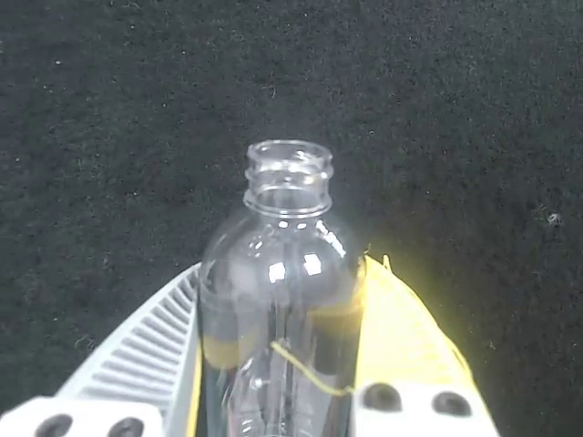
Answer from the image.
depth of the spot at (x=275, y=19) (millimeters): 216
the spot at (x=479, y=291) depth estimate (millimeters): 227
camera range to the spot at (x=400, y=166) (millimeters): 221
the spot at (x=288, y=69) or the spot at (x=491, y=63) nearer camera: spot at (x=288, y=69)
